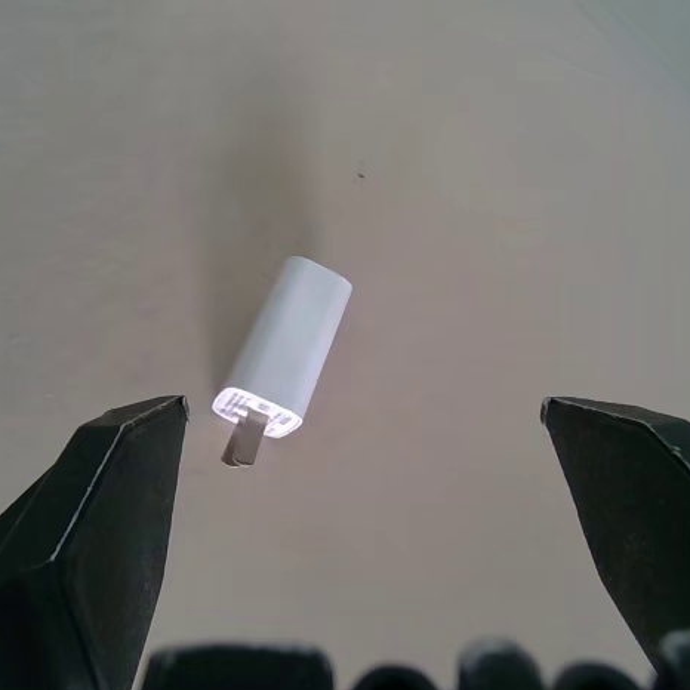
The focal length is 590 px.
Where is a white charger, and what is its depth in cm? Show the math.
Position in the image: (265, 393)
Opposite edges: (243, 348), (315, 385)
Size in the image = √((315 − 243)² + (385 − 348)²) = 81 px
True size ≈ 2.5 cm
Distance = focal length × true size ÷ size in the image = 590 × 2.5 ÷ 81 = 18.2 cm
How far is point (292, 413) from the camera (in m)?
0.17
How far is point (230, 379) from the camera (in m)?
0.17
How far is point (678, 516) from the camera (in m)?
0.07
